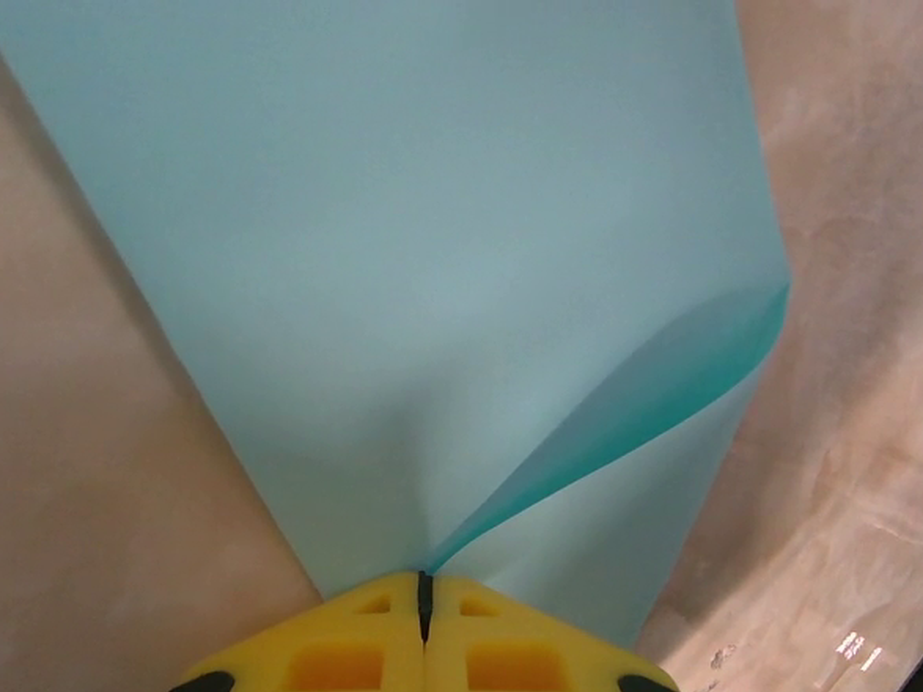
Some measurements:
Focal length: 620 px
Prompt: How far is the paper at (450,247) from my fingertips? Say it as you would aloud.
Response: five centimetres

